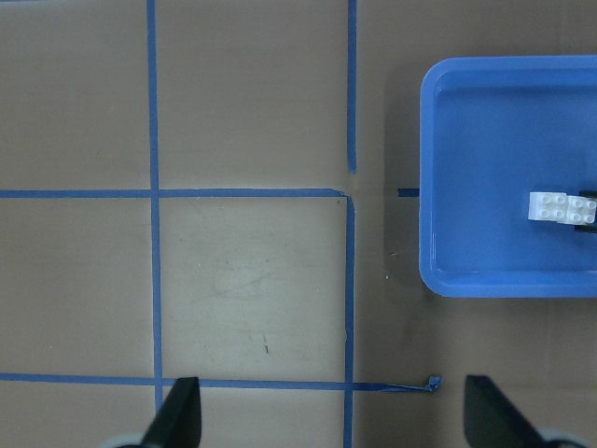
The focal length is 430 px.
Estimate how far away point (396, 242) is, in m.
0.524
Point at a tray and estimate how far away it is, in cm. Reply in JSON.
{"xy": [505, 284], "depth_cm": 49.2}
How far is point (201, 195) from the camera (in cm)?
53.5
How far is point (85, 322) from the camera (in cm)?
55.5
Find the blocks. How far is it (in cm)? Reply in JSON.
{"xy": [560, 206], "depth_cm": 48.8}
